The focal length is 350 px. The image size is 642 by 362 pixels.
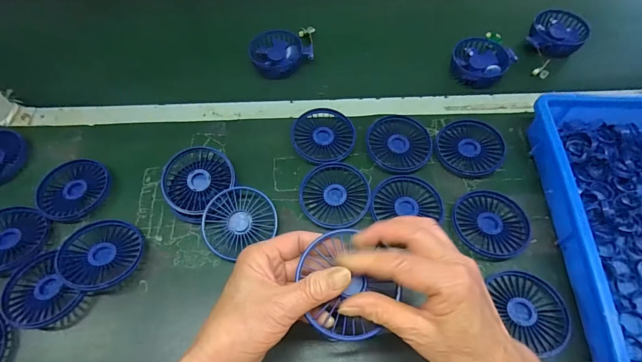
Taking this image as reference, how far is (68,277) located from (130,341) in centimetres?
9.9

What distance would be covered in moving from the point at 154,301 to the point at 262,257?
7.56 inches

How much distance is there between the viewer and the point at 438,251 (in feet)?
0.866

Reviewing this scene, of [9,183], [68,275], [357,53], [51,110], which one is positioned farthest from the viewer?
[357,53]

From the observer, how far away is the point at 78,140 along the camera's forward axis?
501 millimetres

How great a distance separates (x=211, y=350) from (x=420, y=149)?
34.4 cm

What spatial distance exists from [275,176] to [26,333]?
0.318m

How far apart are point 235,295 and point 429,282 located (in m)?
0.142

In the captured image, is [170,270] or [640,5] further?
[640,5]

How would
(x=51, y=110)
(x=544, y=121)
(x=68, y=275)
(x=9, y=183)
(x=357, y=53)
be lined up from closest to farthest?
(x=68, y=275)
(x=544, y=121)
(x=9, y=183)
(x=51, y=110)
(x=357, y=53)

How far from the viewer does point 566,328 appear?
352mm

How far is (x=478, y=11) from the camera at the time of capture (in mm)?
860

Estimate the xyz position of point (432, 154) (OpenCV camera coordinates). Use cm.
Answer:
(15.1, -3.6, 46.9)

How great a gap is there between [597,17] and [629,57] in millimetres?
163

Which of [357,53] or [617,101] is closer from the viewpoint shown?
[617,101]

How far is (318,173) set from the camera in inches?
17.83

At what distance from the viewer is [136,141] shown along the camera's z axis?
495 mm

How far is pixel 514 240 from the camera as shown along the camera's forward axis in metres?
0.404

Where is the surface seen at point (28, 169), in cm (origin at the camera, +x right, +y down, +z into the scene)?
(-40.6, -1.7, 48.1)

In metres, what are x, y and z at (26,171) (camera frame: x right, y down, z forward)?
(-0.407, -0.013, 0.479)

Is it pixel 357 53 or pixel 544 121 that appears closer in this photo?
pixel 544 121

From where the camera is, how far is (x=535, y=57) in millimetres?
589

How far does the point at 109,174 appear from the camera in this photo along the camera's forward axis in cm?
46.4
